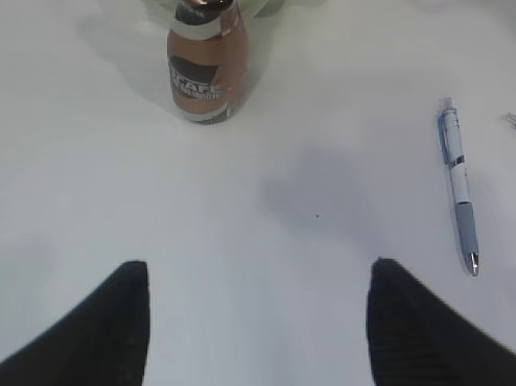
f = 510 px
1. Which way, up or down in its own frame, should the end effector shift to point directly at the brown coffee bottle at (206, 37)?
up
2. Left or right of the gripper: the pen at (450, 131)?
right
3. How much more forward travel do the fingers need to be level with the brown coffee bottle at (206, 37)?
22.4cm
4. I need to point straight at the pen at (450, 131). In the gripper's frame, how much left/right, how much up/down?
right 16.0cm; down 5.6cm
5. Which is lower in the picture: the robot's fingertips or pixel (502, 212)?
the robot's fingertips
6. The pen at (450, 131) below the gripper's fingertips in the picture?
no
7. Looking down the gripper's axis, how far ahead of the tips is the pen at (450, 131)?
30.4cm
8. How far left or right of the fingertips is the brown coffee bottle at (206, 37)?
left 3.1cm
